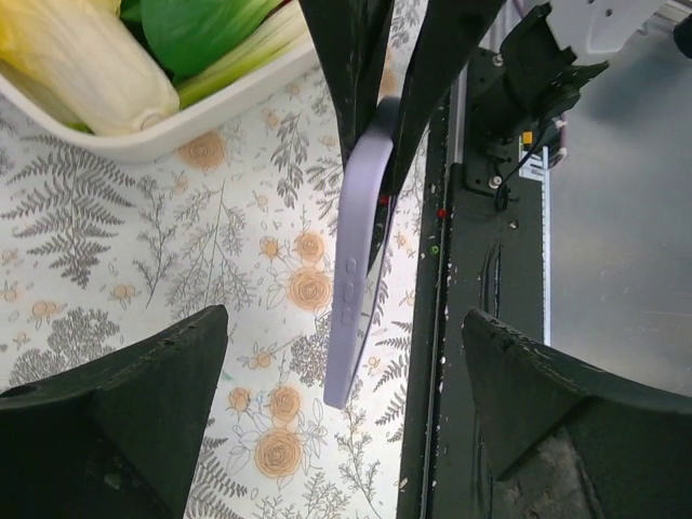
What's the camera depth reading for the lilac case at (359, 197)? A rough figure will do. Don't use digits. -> Five inches
